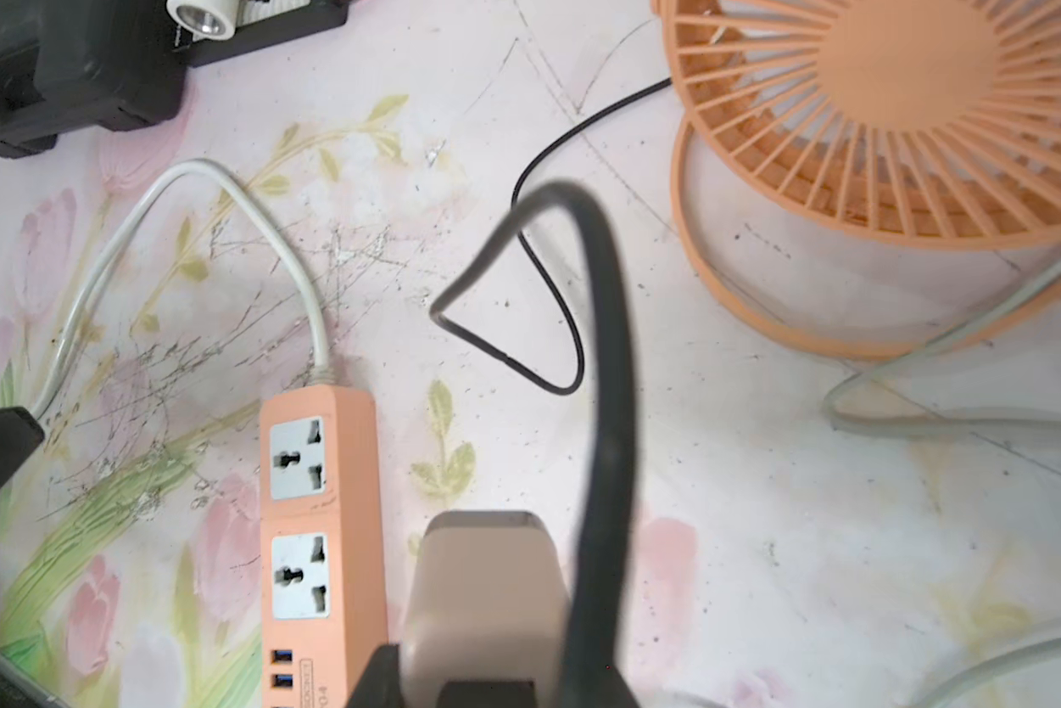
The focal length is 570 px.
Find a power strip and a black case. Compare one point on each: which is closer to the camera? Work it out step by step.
Power strip: pixel (318, 424), depth ≈ 27.5 cm
Black case: pixel (58, 35), depth ≈ 37.1 cm
Comparison: 27.5 < 37.1
Closer: power strip
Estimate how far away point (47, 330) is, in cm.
44.2
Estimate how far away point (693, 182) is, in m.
0.240
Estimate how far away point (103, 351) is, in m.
0.406
